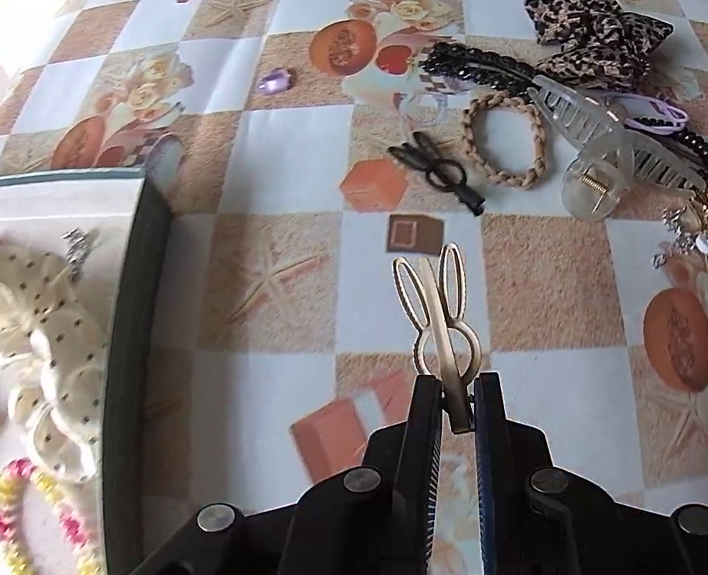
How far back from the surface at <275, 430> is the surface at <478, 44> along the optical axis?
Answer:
7.0cm
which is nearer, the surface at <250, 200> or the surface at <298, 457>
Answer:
the surface at <298, 457>
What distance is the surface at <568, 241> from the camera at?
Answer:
20.6cm
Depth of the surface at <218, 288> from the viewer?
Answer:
21.1cm
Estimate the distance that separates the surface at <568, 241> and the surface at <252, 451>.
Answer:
17.0cm
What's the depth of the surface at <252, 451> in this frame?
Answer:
18.4cm
